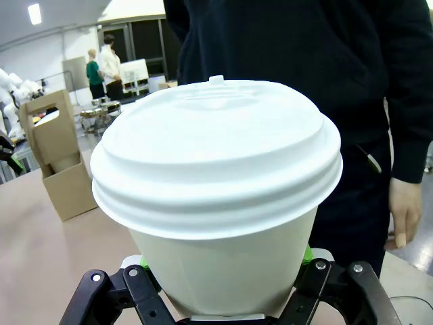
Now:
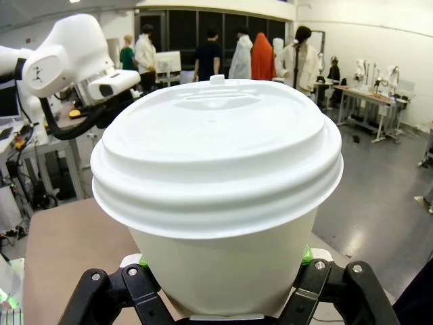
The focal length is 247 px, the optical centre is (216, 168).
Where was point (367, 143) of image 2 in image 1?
hidden
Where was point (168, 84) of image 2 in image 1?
[138, 93]
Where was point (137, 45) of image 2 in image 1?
[100, 57]
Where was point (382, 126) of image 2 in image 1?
hidden
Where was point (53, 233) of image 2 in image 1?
out of view
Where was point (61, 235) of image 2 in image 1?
out of view
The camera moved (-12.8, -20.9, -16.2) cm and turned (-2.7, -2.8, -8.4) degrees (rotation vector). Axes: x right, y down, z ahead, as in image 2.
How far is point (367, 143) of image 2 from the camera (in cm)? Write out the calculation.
Same point in image 1: hidden, so can't triangulate
Depth by eye ≈ 376.7 cm
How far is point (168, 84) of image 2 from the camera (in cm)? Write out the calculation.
Same point in image 1: (138, 93)
Lens distortion: too large to triangulate
Depth by eye ≈ 495.4 cm
